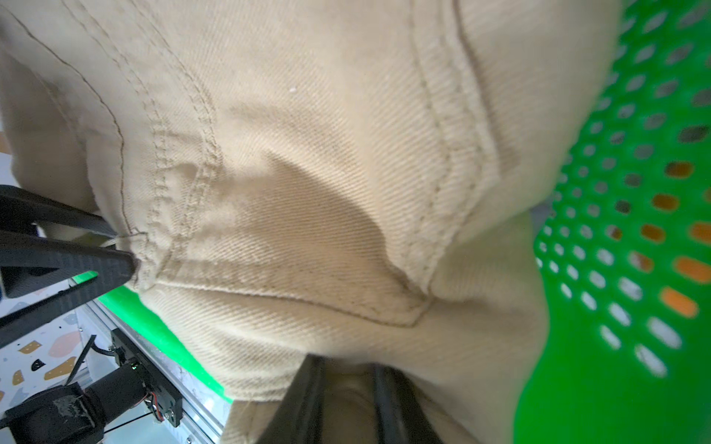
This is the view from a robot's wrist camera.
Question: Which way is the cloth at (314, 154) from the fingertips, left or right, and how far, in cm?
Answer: Left: 1.4cm

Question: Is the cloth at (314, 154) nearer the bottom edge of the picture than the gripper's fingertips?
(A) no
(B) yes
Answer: (A) no

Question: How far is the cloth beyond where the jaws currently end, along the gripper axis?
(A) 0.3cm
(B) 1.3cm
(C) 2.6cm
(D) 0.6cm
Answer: (C) 2.6cm

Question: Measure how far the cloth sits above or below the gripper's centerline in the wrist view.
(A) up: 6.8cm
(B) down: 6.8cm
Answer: (A) up: 6.8cm

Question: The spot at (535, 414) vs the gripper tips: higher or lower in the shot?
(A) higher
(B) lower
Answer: (B) lower

